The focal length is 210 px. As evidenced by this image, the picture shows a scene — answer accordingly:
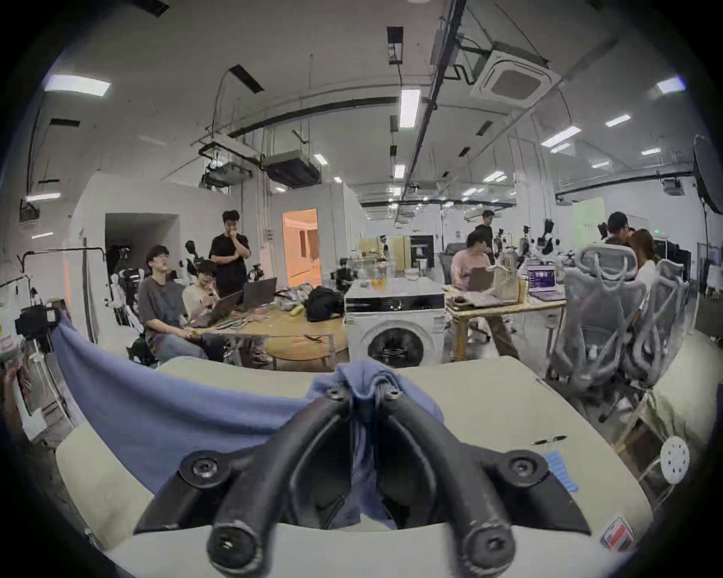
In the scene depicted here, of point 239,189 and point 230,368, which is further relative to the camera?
point 239,189

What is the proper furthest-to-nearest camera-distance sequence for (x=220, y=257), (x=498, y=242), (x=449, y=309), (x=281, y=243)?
1. (x=281, y=243)
2. (x=498, y=242)
3. (x=220, y=257)
4. (x=449, y=309)

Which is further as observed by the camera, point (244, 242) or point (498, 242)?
point (498, 242)

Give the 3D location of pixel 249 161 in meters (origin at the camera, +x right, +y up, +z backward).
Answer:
(-2.865, 3.277, -4.374)

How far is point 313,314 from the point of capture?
1.200 meters

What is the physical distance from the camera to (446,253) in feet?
7.978

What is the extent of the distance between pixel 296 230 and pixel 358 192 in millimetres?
3152

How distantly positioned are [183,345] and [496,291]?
210.4 cm

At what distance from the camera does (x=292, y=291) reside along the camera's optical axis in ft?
4.702

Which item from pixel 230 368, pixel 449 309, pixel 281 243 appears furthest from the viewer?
pixel 281 243

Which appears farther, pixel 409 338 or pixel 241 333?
pixel 409 338

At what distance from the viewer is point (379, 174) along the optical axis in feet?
24.919

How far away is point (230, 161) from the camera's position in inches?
160.85

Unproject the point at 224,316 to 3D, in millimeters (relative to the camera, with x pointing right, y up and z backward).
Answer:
(-928, -183, -1255)

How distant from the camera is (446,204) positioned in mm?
7300

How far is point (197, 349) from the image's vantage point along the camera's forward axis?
117.0 centimetres

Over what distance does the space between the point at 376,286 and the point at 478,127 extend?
301.10 inches

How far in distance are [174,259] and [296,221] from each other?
3600 millimetres

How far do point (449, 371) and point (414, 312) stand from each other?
406mm

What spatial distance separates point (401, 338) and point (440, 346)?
24.3 centimetres

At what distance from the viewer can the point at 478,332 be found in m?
2.412

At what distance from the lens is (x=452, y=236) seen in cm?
732.6

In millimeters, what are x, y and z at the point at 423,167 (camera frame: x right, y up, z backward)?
(2468, 4845, -7387)
